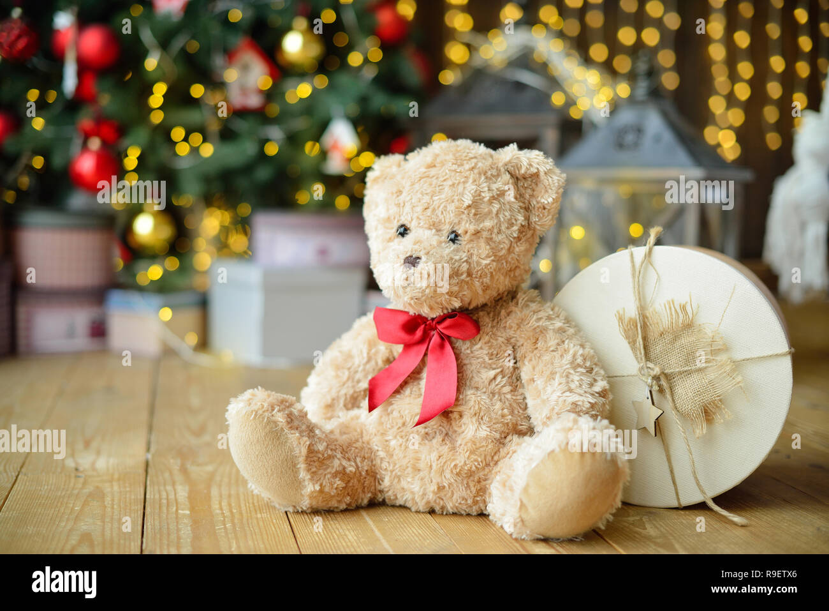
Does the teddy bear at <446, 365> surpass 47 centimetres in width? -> No.
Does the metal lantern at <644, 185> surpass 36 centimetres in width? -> No.
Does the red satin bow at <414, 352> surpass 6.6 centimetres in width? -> Yes.
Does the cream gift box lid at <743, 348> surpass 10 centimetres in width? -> Yes.
